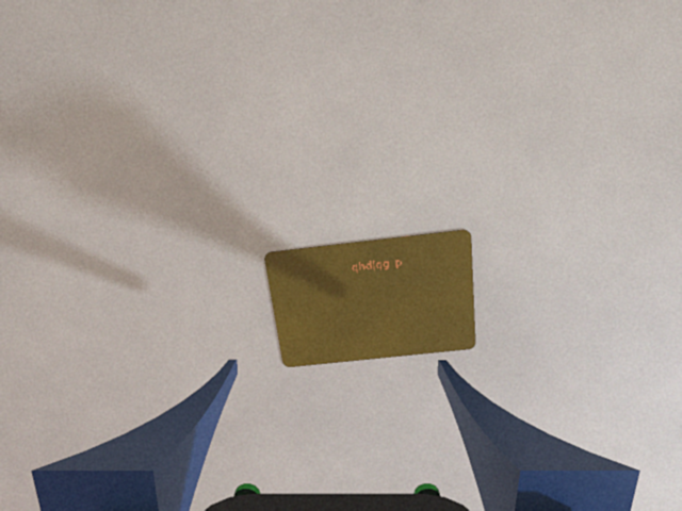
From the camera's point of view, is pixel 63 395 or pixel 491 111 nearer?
pixel 491 111

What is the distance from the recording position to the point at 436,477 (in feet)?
0.639

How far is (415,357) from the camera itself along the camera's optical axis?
0.178 metres

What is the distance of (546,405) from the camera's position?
7.22 inches

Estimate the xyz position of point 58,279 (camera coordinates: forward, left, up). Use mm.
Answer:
(172, 122, -10)

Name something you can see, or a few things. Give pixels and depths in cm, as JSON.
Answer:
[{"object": "card", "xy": [373, 298], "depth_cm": 17.1}]

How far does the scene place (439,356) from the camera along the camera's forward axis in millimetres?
178

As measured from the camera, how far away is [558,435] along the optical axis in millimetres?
187

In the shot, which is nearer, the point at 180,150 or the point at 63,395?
the point at 180,150

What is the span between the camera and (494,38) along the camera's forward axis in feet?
0.477

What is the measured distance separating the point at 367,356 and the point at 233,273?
0.225 feet

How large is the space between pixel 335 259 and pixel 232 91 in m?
0.076

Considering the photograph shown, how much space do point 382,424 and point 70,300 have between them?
0.493 ft

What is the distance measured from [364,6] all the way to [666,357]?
0.633 feet

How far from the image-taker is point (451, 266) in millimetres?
167

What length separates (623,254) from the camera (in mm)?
165

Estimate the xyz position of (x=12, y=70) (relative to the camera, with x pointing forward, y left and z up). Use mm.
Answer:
(151, 124, 70)
